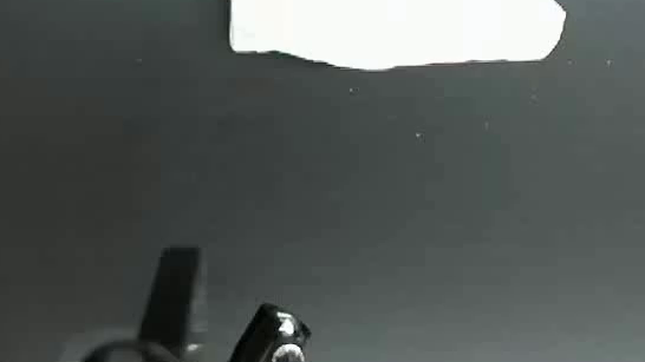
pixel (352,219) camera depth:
61.0 cm.
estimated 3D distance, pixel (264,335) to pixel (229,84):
18.0 cm.
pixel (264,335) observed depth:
45.1 cm.
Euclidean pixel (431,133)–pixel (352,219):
8.3 cm.
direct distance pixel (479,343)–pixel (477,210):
11.9 cm.
